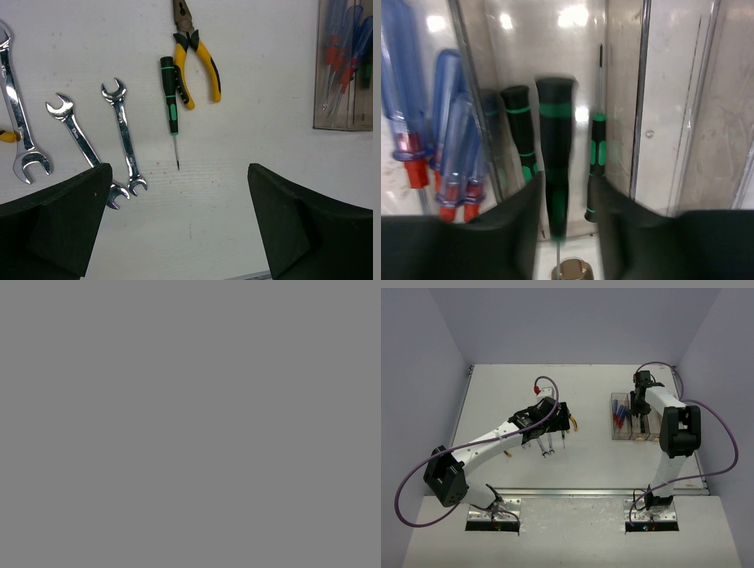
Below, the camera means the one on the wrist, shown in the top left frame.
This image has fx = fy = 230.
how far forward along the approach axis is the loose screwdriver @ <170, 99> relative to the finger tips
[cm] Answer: I'd say 14.1 centimeters.
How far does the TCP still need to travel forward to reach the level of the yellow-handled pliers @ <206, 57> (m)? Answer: Something like 0.189 meters.
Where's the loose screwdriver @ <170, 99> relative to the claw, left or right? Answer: Should be left.
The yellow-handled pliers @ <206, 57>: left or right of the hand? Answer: From what I can see, right.
